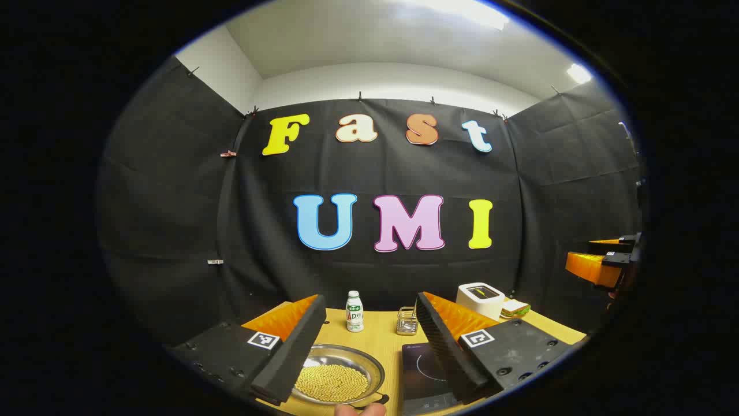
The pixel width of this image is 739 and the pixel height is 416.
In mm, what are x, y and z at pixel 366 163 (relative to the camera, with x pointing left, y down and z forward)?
(18, -285, 947)

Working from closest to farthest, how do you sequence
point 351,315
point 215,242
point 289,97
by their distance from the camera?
point 351,315, point 215,242, point 289,97

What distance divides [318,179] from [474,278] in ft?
3.484

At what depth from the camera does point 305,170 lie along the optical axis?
937 millimetres

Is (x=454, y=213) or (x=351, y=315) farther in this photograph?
(x=454, y=213)

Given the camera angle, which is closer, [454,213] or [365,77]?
[454,213]

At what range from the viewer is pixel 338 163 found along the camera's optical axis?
0.945 m

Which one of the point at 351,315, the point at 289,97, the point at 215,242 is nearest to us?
the point at 351,315

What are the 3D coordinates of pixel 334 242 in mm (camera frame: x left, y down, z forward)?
(177, 177, 907)

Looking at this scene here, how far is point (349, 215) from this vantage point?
918 mm

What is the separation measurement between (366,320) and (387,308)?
22.3 centimetres

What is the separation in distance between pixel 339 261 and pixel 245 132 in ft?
3.798

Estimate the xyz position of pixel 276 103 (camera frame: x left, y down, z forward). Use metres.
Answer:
(0.701, -0.926, 1.038)

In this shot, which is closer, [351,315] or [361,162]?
[351,315]

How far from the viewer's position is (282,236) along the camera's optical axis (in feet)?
2.948

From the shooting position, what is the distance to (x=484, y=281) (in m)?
0.855

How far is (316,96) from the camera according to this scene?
1.049 meters

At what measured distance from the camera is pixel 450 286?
85.9 cm

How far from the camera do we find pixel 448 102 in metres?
1.042

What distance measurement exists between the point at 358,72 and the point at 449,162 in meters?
1.099

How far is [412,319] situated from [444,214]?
1.981 ft

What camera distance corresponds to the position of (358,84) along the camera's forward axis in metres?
1.069

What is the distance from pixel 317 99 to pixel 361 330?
5.024 feet
